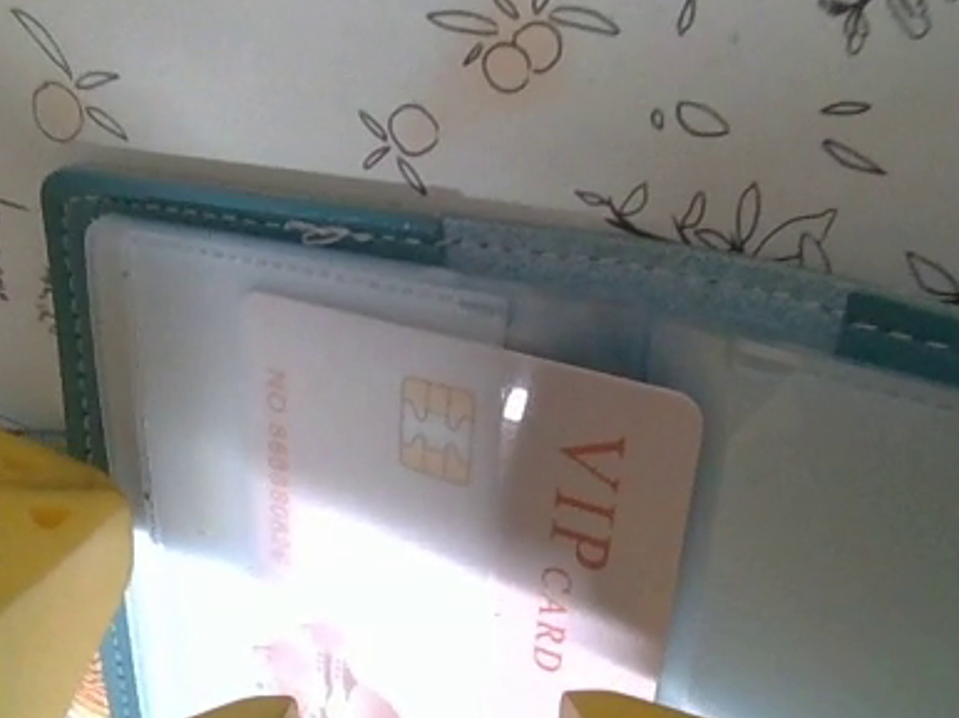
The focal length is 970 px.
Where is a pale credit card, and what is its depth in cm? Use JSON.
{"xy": [470, 505], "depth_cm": 10.8}
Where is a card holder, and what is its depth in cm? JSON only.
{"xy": [940, 565], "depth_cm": 9.2}
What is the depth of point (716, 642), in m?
0.103
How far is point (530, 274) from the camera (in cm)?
10.1
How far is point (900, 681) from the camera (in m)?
0.098
